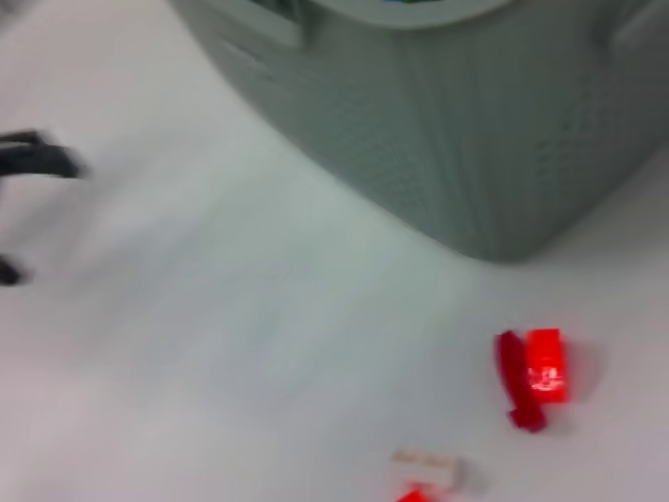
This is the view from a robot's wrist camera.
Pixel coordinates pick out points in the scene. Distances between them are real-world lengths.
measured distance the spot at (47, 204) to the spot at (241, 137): 17.2 centimeters
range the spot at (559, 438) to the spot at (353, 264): 15.4 centimeters
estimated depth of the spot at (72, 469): 38.7 centimeters
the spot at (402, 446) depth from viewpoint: 33.0 centimeters
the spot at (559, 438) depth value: 30.8 centimeters
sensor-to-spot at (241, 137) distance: 48.1 centimeters
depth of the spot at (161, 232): 46.0 centimeters
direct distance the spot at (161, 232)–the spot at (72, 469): 16.6 centimeters
